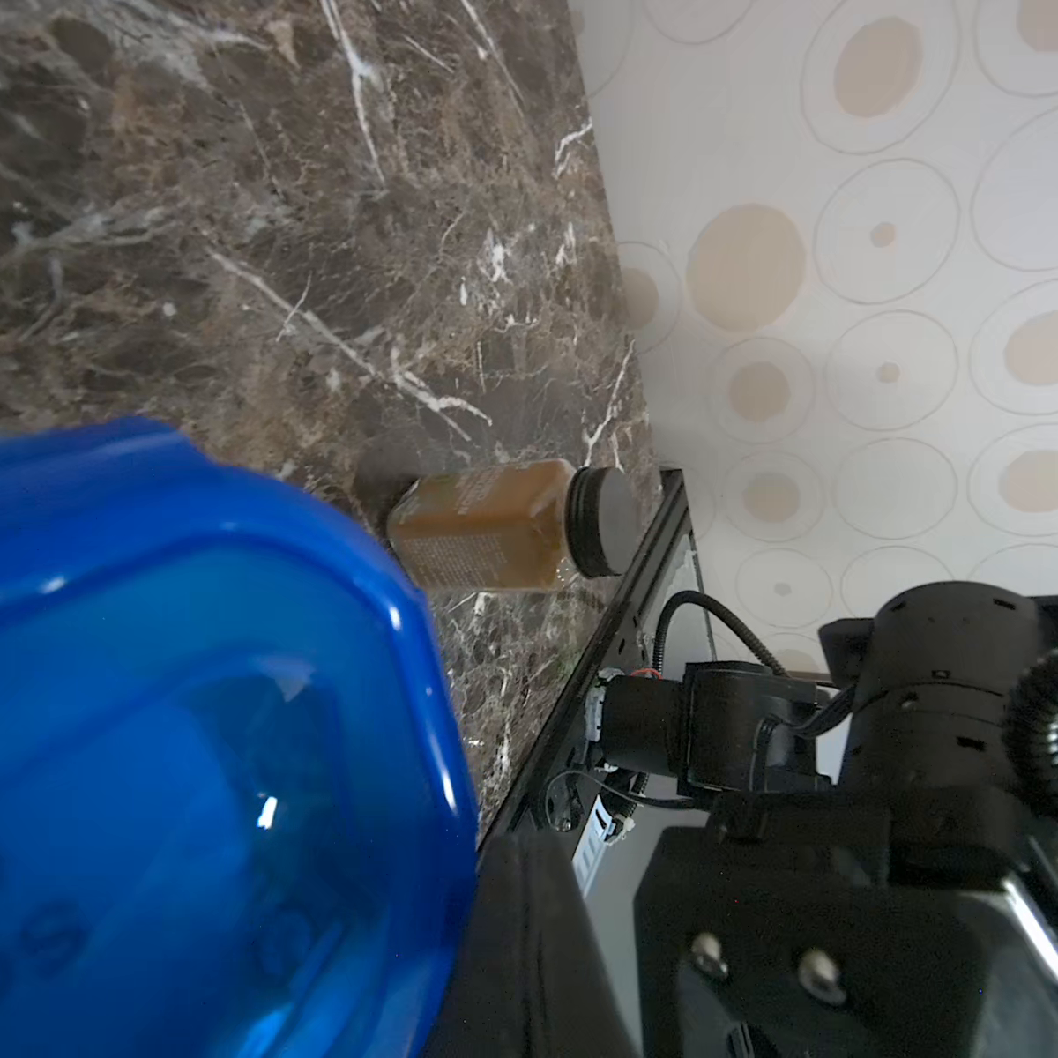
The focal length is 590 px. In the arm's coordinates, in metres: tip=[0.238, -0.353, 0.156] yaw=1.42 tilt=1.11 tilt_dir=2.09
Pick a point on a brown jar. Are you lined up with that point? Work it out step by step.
Brown jar: at (485, 531)
Going straight down, the gripper lands at: (96, 748)
Error right in the picture ~ 0.115 m
Error up in the picture ~ 0.068 m
Picture right, in the arm's axes = (cos(yaw), sin(yaw)) = (cos(1.42), sin(1.42)) = (0.150, 0.989)
Picture up, in the arm's axes = (-sin(yaw), cos(yaw)) = (-0.989, 0.150)
Move = error right * picture right + error up * picture up = 0.115 * (0.150, 0.989) + 0.068 * (-0.989, 0.150) = (-0.050, 0.124) m
Goal = tip + move = (0.238, -0.353) + (-0.050, 0.124) = (0.188, -0.229) m
Distance to move = sqrt((-0.050)**2 + 0.124**2) = 0.134 m
Lined up (within 0.02 m)? 0.134 >= 0.02, so no
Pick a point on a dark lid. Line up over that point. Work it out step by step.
Dark lid: at (602, 526)
Going straight down, the gripper lands at: (96, 748)
Error right in the picture ~ 0.122 m
Error up in the picture ~ 0.067 m
Picture right, in the arm's axes = (cos(yaw), sin(yaw)) = (cos(1.42), sin(1.42)) = (0.150, 0.989)
Picture up, in the arm's axes = (-sin(yaw), cos(yaw)) = (-0.989, 0.150)
Move = error right * picture right + error up * picture up = 0.122 * (0.150, 0.989) + 0.067 * (-0.989, 0.150) = (-0.048, 0.131) m
Goal = tip + move = (0.238, -0.353) + (-0.048, 0.131) = (0.190, -0.222) m
Distance to move = sqrt((-0.048)**2 + 0.131**2) = 0.140 m
Lined up before moving (within 0.02 m)? 0.140 >= 0.02, so no
